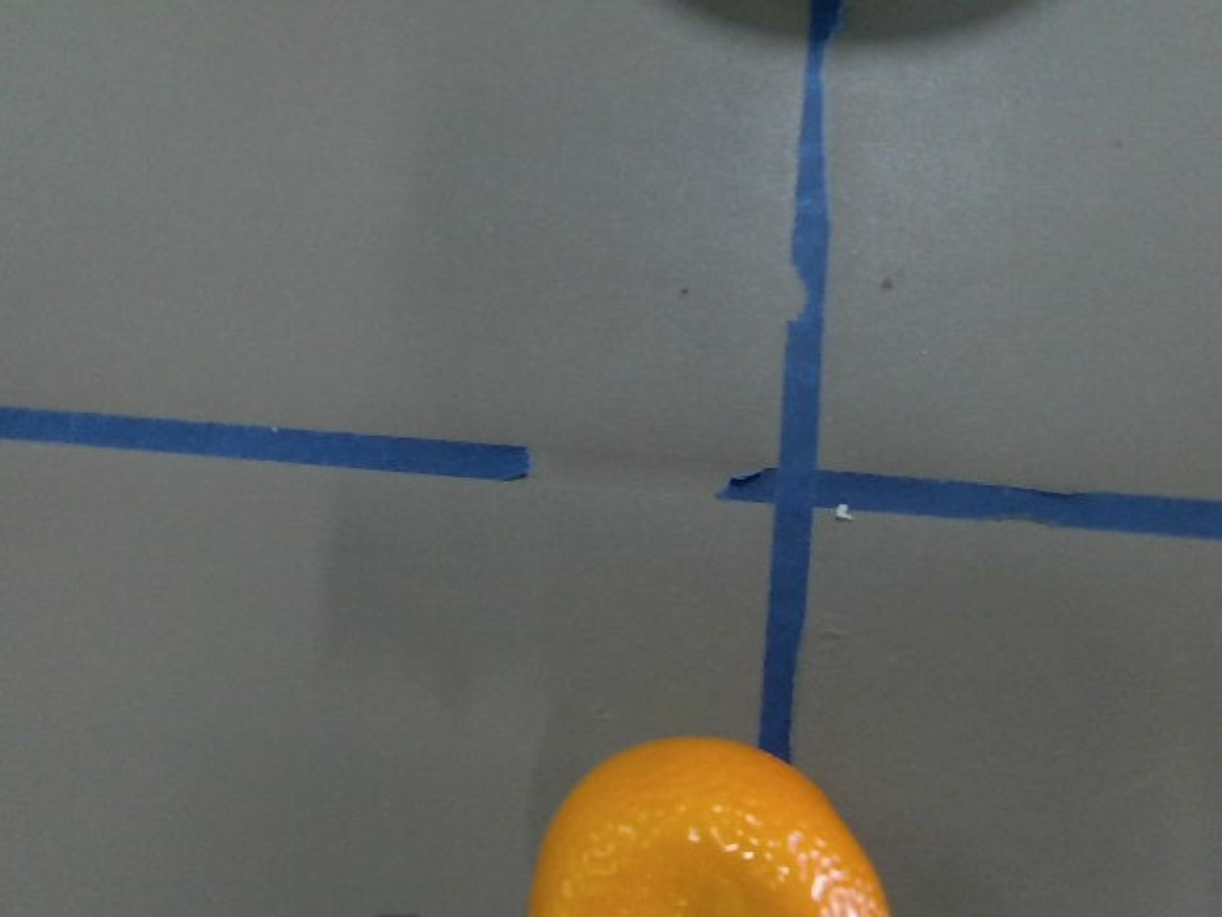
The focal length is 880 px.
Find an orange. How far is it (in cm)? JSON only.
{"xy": [680, 826], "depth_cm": 17.9}
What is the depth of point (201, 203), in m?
0.269
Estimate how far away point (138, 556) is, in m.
0.253
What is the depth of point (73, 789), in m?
0.245
